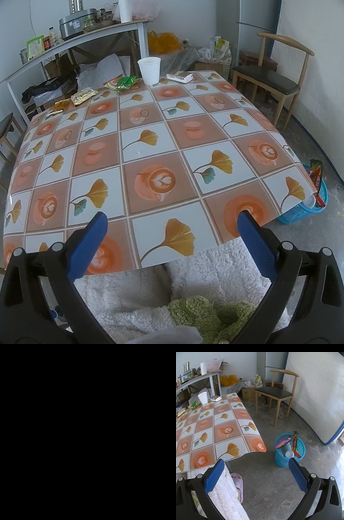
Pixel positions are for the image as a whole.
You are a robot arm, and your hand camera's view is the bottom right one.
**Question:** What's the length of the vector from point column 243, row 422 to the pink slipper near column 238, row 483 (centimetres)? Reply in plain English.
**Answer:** Around 47 centimetres, point to point.

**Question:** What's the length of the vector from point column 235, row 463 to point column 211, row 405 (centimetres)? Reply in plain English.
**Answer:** Around 52 centimetres, point to point.

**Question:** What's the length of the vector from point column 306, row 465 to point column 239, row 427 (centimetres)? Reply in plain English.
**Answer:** Around 75 centimetres, point to point.

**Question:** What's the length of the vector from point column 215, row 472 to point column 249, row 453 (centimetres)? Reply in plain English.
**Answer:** Around 68 centimetres, point to point.

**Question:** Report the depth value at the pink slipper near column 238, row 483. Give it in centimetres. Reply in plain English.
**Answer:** The depth is 51 centimetres.

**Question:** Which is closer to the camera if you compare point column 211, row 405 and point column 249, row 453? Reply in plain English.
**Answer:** Point column 211, row 405.

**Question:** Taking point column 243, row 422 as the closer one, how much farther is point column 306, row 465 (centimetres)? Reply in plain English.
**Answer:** Estimated 36 centimetres.

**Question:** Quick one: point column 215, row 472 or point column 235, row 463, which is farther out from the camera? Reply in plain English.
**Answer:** Probably point column 235, row 463.

